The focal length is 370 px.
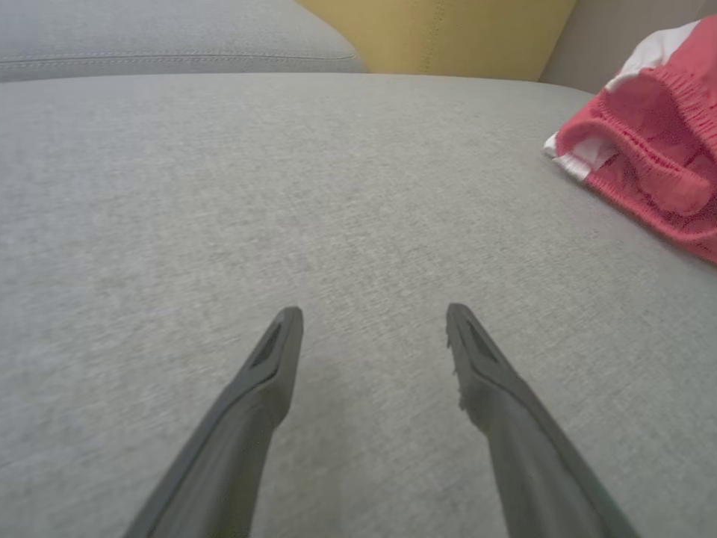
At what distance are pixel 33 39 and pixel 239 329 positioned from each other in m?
0.442

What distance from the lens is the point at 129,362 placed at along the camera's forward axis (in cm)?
10.0

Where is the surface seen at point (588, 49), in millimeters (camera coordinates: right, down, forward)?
(378, -363, 587)

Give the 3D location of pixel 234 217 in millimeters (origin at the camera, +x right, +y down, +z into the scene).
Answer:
(-49, -21, 148)

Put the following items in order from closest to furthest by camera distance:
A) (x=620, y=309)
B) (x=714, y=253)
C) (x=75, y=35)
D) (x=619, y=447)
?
(x=619, y=447) → (x=620, y=309) → (x=714, y=253) → (x=75, y=35)

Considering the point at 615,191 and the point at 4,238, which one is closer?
the point at 4,238

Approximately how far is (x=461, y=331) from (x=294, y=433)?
0.052m

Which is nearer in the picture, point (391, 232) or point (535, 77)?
point (391, 232)

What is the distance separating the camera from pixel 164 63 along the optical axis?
407mm

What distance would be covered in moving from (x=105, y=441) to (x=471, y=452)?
0.095 metres

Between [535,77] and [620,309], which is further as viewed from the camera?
[535,77]

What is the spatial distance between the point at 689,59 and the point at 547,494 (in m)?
0.261

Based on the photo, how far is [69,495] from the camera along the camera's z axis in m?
0.078

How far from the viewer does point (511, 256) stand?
16.3 cm

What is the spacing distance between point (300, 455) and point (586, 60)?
0.753 meters

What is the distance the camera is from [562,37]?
615 mm

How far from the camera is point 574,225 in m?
0.193

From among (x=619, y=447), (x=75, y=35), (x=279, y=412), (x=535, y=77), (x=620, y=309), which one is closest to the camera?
(x=279, y=412)

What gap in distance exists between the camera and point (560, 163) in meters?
0.237

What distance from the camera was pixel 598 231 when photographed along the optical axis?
194mm

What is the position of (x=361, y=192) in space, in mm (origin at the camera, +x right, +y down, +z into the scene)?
(1, -36, 174)

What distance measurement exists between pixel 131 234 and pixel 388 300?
9.5cm

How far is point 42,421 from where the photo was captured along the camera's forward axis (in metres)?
0.087
